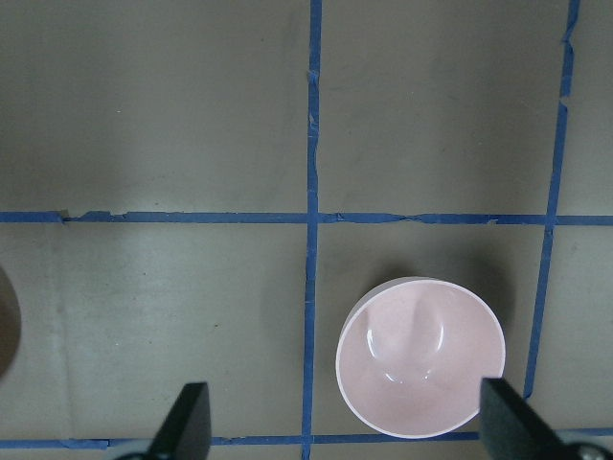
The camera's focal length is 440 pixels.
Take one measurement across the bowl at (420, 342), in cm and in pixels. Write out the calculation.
True size ≈ 14.8 cm
Edge pixels: (402, 437), (438, 280)
Apparent size = √((438 − 402)² + (437 − 280)²) = 161 px
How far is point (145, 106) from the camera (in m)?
0.395
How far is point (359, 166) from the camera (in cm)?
41.6
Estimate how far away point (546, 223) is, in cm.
43.7
